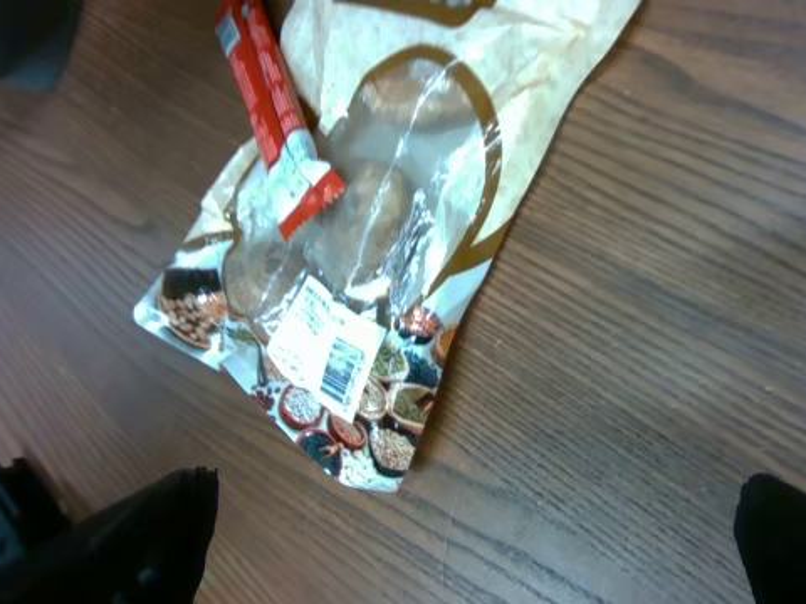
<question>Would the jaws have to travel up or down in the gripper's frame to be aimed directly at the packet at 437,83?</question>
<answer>up</answer>
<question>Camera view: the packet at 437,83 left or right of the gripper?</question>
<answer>left</answer>
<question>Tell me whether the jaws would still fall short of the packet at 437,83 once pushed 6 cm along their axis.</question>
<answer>yes</answer>
